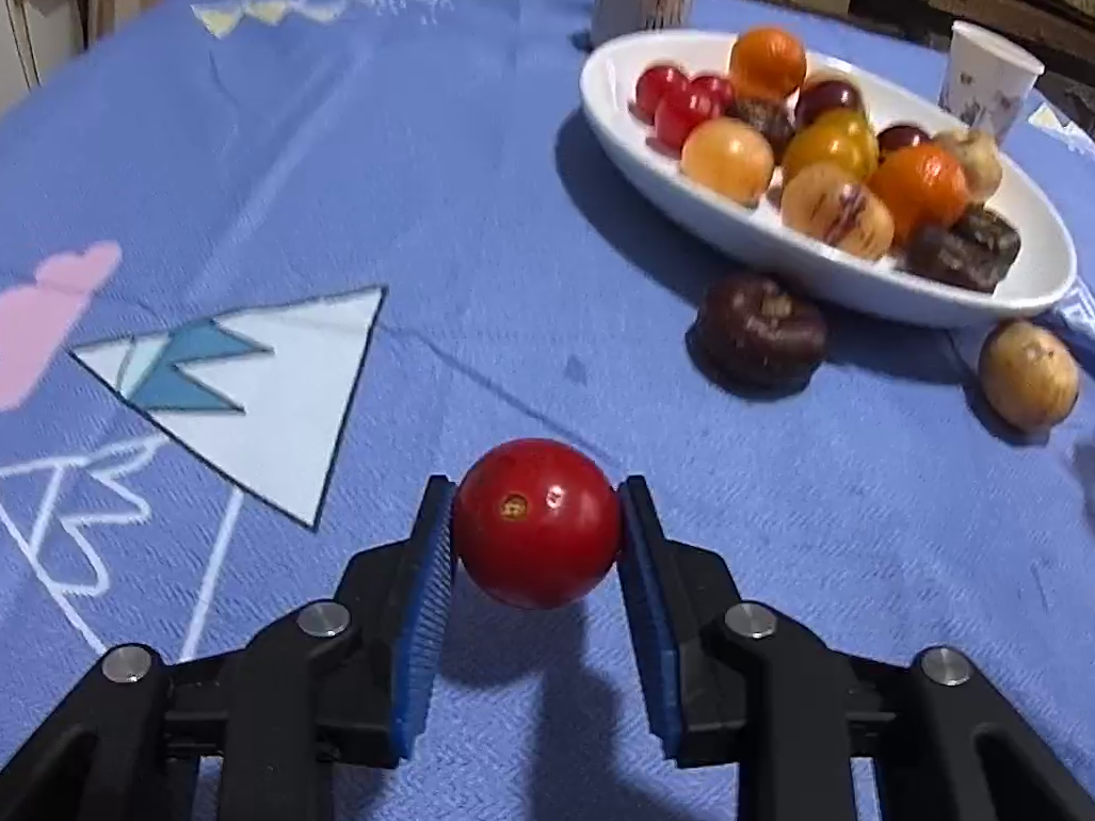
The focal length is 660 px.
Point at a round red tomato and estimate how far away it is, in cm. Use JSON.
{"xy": [536, 521], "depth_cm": 10.7}
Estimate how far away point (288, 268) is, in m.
0.22
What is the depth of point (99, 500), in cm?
14.7
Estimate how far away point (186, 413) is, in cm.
17.2
